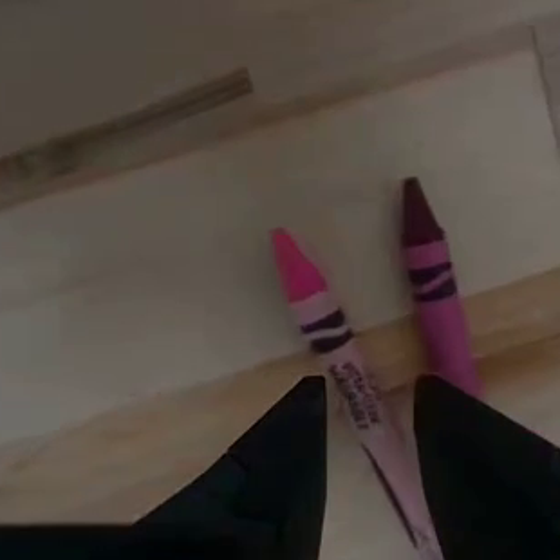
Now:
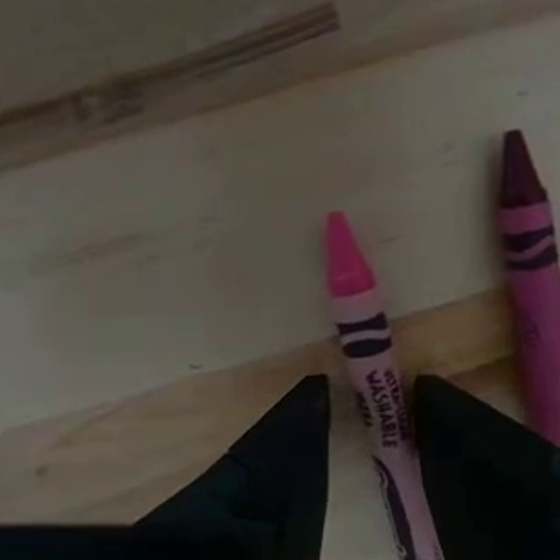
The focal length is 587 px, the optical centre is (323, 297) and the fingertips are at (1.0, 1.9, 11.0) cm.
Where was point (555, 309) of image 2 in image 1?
[458, 334]
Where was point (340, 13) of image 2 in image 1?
[252, 79]
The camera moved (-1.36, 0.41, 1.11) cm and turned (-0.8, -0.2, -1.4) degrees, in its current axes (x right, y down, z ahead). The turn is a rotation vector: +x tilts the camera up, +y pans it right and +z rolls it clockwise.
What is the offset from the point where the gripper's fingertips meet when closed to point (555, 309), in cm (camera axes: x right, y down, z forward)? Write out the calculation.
Same point in image 1: (458, 334)
Lens distortion: small
With the camera's turn undone = (458, 334) rotated by (0.8, 0.2, 1.4) degrees = (459, 329)
Disparity in x = 459 − 555 = -96 px
Pixels from centre = 459 − 323 = 136 px
Depth = (focal length × move right − pixels from centre × move ahead) / disparity = (587 × (-1.36) − 136 × 1.11) / (-96) = (-798.32 − 150.96) / (-96) = -949.28 / (-96) = 9.9 cm
Right of the camera = (x − centre x) × depth / focal length = (555 − 323) × 9.9 / 587 = 3.9 cm
Down from the camera = (y − centre y) × depth / focal length = (309 − 297) × 9.9 / 587 = 0.2 cm
From the fingertips = (right, down, depth) − fingertips = (3.9, 0.2, 9.9) − (1.0, 1.9, 11.0) = (2.9, -1.7, -1.1) cm
Would closing now pinch that exact spot? no
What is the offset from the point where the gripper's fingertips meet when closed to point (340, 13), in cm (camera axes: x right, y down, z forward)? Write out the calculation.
Same point in image 1: (252, 79)
Lens distortion: small
With the camera's turn undone = (252, 79) rotated by (0.8, 0.2, 1.4) degrees = (259, 68)
Disparity in x = 259 − 340 = -81 px
Pixels from centre = 259 − 323 = -64 px
Depth = (focal length × move right − pixels from centre × move ahead) / disparity = (587 × (-1.36) − (-64) × 1.11) / (-81) = (-798.32 − (-71.04)) / (-81) = -727.28 / (-81) = 9.0 cm
Right of the camera = (x − centre x) × depth / focal length = (340 − 323) × 9.0 / 587 = 0.3 cm
Down from the camera = (y − centre y) × depth / focal length = (13 − 297) × 9.0 / 587 = -4.4 cm
From the fingertips = (right, down, depth) − fingertips = (0.3, -4.4, 9.0) − (1.0, 1.9, 11.0) = (-0.7, -6.3, -2.0) cm
Would closing now pinch that exact spot? no
